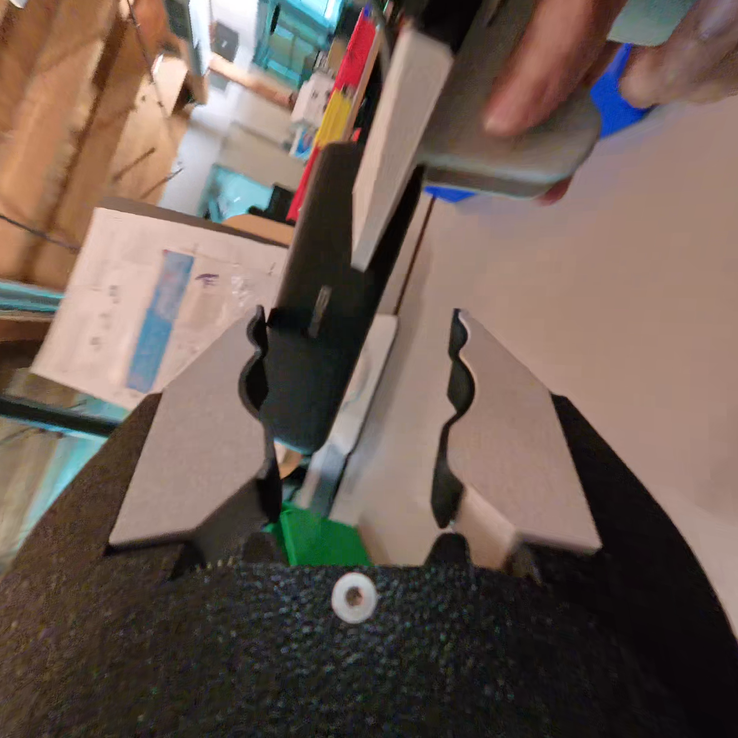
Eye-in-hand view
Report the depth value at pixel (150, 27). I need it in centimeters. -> 447.2 cm
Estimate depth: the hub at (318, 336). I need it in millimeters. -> 142 mm
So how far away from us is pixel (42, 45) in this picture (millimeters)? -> 3187 mm
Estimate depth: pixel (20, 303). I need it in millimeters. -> 3065 mm
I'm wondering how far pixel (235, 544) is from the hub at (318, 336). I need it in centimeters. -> 8.6 cm
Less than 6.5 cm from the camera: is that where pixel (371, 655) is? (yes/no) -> yes
